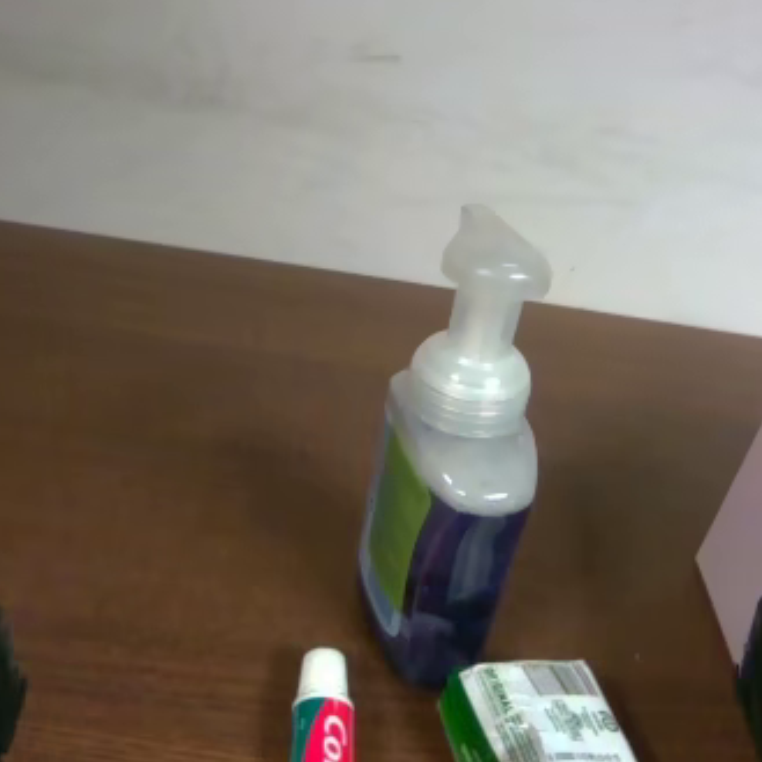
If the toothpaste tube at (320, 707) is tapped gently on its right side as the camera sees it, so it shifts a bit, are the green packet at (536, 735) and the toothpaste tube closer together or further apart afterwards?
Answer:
further apart
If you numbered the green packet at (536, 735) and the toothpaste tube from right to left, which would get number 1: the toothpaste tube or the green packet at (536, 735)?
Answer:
the green packet
